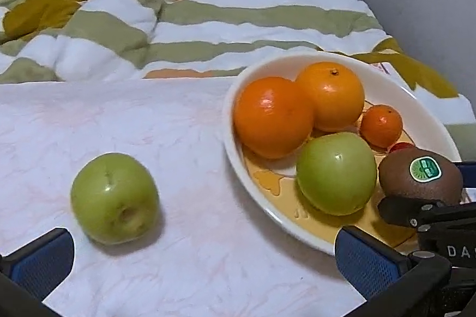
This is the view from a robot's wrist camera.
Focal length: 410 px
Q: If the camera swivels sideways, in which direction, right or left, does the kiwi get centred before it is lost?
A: right
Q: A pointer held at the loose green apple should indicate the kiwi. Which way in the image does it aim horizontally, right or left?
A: right
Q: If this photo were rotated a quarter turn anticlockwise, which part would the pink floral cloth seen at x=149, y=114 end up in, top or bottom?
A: bottom
